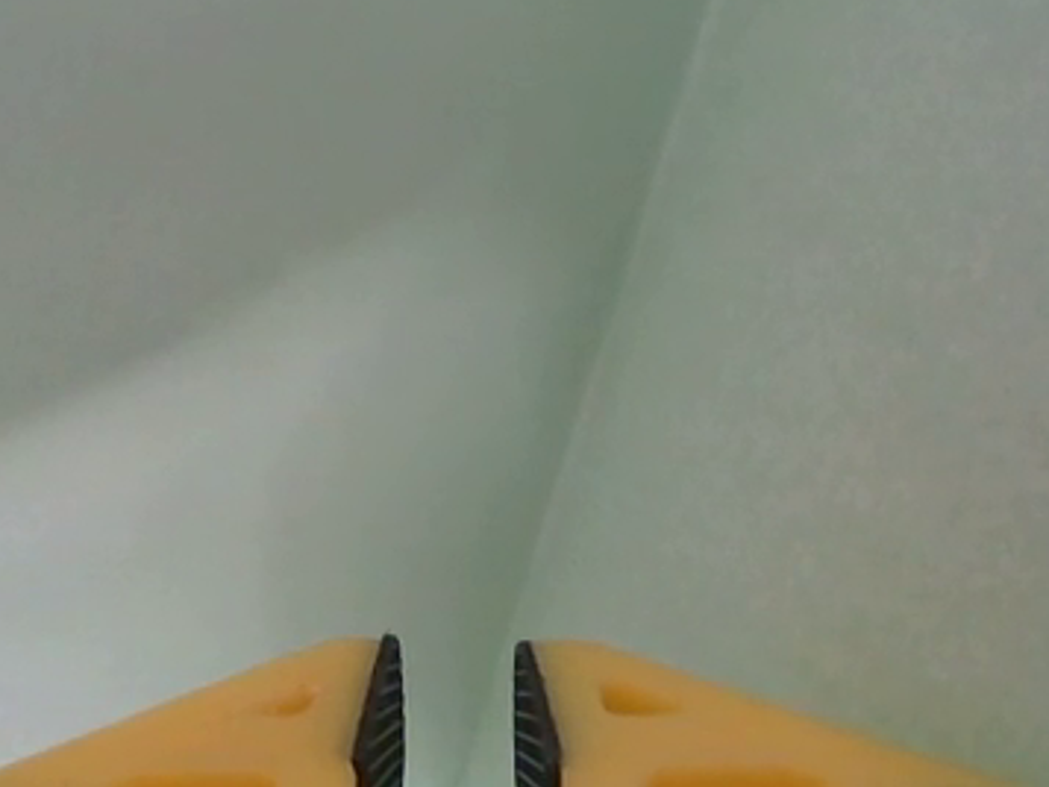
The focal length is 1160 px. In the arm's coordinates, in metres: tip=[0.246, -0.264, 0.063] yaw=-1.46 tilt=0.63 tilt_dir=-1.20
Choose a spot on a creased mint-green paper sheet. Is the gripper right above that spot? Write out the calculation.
Creased mint-green paper sheet: pixel (260, 83)
Where the gripper would land: (215, 478)
Offset right in the picture ≈ 0.007 m
Offset up in the picture ≈ 0.044 m
Picture right, in the arm's axes = (cos(yaw), sin(yaw)) = (cos(-1.46), sin(-1.46)) = (0.111, -0.994)
Picture up, in the arm's axes = (-sin(yaw), cos(yaw)) = (0.994, 0.111)
Move = offset right × picture right + offset up × picture up = 0.007 × (0.111, -0.994) + 0.044 × (0.994, 0.111) = (0.045, -0.002) m
New position = tip + move = (0.246, -0.264) + (0.045, -0.002) = (0.291, -0.266) m
Distance to move = √(0.045² + (-0.002)²) = 0.045 m
Lined up (within 0.02 m)? 0.045 ≥ 0.02, so no
